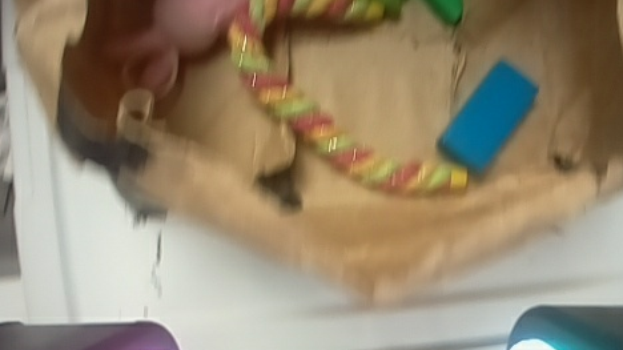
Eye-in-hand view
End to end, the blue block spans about 0.065 m.
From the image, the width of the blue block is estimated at 0.032 m.
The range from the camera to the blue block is 0.254 m.
